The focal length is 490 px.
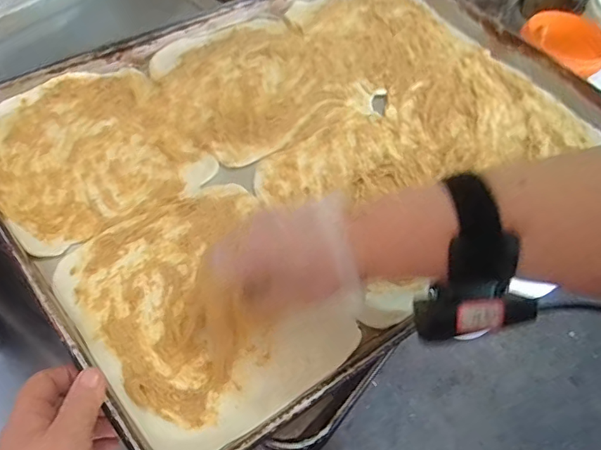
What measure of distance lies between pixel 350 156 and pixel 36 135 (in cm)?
29.7

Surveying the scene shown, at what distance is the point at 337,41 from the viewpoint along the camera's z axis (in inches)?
24.24

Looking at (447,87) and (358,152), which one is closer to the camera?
(358,152)

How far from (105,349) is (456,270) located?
242mm

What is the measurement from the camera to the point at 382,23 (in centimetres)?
65.8

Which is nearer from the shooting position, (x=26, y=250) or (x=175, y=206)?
(x=26, y=250)

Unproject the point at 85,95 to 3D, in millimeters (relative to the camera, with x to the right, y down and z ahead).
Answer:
(-217, -129, 489)

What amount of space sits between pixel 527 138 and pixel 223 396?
42.4 cm

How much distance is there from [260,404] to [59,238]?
0.678ft

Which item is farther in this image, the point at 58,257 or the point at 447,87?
the point at 447,87

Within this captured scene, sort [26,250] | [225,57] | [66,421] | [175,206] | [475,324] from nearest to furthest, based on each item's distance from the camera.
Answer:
[66,421] → [475,324] → [26,250] → [175,206] → [225,57]

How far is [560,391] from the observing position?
1.48 m

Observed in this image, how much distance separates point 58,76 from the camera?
0.48m

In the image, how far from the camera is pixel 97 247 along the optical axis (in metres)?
0.38

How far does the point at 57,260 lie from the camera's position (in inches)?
14.68

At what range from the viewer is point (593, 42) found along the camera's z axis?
87.32 inches

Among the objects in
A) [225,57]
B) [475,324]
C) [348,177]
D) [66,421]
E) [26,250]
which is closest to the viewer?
[66,421]

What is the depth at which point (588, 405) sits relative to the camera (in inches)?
56.99

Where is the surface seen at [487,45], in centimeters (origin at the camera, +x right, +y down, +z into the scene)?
(22.1, -21.5, 67.6)

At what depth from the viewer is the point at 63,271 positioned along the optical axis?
362 mm

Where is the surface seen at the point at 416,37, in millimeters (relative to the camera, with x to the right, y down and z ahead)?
(132, -219, 646)

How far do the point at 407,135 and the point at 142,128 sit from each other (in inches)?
10.41

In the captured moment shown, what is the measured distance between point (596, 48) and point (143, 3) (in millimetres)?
2060
